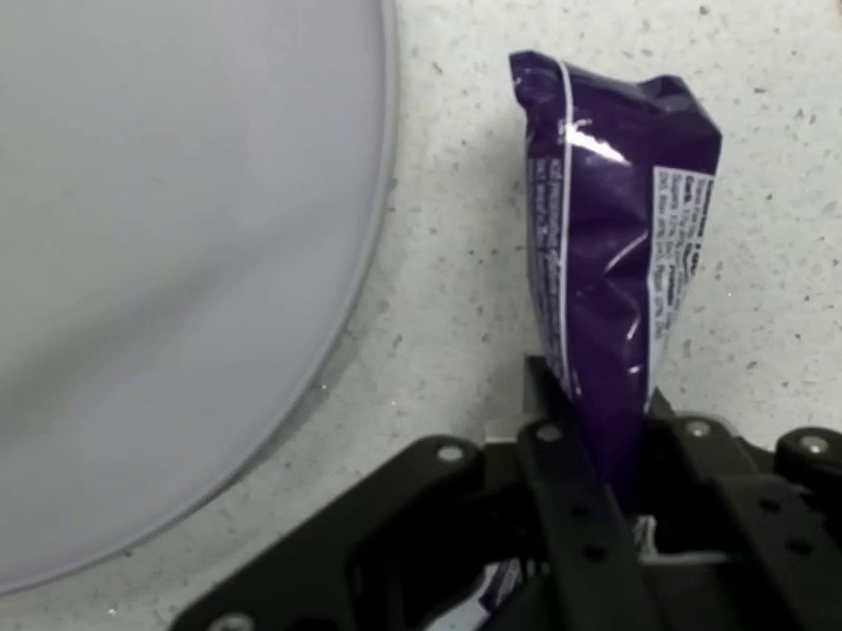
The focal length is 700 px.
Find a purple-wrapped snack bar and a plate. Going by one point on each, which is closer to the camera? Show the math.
Purple-wrapped snack bar: pixel (603, 210), depth ≈ 12.6 cm
Plate: pixel (126, 183), depth ≈ 16.5 cm
Depths: 12.6 < 16.5
Closer to the camera: purple-wrapped snack bar
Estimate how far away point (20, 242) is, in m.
0.166
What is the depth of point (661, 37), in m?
0.171
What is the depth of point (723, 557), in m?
0.096
